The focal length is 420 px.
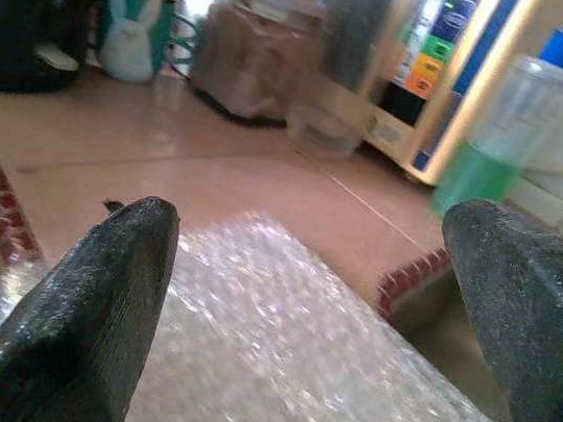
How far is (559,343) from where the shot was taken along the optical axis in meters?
0.065

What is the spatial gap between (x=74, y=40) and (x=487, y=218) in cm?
37.9

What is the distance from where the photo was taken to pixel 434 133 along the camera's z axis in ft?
1.413

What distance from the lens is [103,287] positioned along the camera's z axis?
0.207 ft

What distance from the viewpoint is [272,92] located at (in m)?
0.453

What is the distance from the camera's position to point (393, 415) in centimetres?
19.3

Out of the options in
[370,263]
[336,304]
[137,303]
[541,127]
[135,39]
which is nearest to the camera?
[137,303]

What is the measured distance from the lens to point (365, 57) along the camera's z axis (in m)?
0.456

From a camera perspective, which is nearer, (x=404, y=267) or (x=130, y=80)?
(x=404, y=267)

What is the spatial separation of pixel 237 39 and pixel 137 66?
0.377ft

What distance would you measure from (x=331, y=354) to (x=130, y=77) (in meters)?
0.378

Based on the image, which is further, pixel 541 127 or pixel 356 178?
pixel 356 178

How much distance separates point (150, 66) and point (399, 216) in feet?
1.023

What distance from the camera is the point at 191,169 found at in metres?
0.349

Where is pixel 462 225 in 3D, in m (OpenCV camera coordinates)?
(0.041, 0.003, 0.095)

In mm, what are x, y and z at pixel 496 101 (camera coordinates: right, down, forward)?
(198, -101, 382)

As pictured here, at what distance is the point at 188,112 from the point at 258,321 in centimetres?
30.0

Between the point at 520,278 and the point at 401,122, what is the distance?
1.330 ft

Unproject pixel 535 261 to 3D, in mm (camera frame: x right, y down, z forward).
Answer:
(42, 8, 71)

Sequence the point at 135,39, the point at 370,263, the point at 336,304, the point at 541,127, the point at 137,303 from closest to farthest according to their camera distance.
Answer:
the point at 137,303 → the point at 336,304 → the point at 370,263 → the point at 541,127 → the point at 135,39

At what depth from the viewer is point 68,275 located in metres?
0.064

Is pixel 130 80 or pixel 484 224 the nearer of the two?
pixel 484 224

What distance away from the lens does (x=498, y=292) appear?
8.0 centimetres
